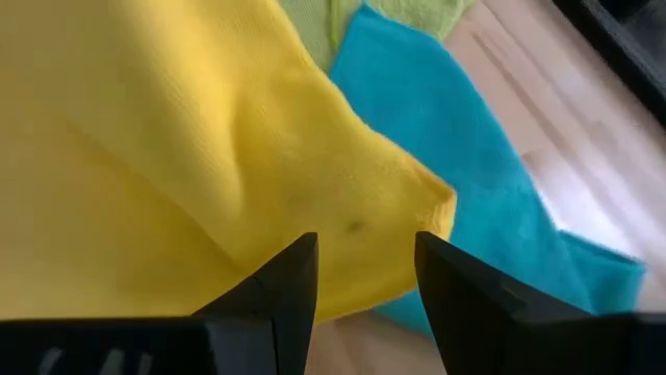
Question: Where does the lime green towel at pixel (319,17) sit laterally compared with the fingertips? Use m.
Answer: 0.024 to the left

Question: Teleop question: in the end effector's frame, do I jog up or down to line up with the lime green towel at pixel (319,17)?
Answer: up

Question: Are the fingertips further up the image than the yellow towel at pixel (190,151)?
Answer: no

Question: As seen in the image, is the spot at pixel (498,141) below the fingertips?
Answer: no

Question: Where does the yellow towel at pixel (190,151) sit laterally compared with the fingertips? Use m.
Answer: 0.071 to the left

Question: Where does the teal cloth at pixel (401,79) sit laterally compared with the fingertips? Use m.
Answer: 0.034 to the right

